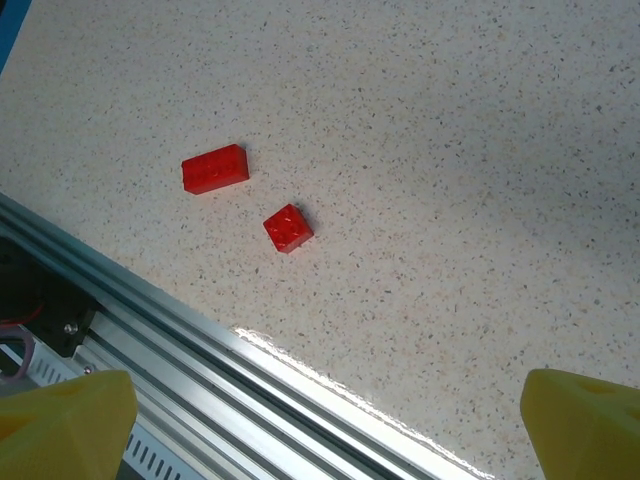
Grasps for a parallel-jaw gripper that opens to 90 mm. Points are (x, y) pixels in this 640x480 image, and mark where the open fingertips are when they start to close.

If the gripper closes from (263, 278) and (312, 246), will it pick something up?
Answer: No

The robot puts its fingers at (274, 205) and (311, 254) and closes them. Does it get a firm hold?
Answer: Yes

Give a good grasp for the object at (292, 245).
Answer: [[267, 246], [315, 212]]

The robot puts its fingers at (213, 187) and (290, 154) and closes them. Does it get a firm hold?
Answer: No

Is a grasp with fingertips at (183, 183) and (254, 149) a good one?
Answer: Yes

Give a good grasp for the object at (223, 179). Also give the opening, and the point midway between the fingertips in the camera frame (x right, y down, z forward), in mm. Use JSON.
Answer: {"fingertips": [[215, 147], [221, 197]], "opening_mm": 54, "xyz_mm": [-103, -72, 392]}

